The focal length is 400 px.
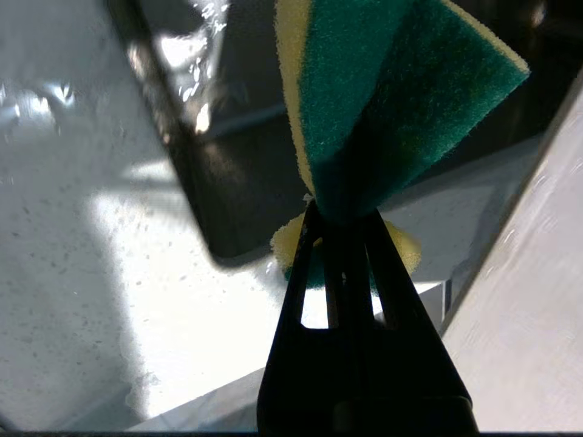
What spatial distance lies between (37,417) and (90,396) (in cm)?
3.2

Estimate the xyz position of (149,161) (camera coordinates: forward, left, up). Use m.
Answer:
(0.212, 0.075, 0.030)

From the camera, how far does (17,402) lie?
240mm

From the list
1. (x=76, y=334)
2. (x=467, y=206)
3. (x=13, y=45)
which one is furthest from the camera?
(x=467, y=206)

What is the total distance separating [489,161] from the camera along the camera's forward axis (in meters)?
0.306

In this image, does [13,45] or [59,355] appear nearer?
[13,45]

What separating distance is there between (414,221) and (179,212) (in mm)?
171

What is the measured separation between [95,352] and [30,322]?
0.042m

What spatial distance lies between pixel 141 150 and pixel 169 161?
0.048 ft

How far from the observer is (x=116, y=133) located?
205 millimetres

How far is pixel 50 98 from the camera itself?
19.1 cm

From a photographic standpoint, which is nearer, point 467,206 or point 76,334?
point 76,334

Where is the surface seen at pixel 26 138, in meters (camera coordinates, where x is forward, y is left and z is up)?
(0.193, 0.127, 0.039)

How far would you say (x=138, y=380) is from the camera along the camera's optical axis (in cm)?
26.5

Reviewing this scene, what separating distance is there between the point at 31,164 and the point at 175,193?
0.069 metres

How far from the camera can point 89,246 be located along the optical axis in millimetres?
213

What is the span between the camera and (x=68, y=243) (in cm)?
20.8

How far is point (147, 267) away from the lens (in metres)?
0.231

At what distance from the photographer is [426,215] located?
0.975 ft

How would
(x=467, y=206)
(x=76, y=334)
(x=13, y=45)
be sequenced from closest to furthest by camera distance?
1. (x=13, y=45)
2. (x=76, y=334)
3. (x=467, y=206)

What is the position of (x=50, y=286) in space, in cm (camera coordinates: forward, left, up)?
(21.4, 12.9, -3.6)

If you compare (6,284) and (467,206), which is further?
(467,206)

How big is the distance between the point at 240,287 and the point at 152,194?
8.4 centimetres
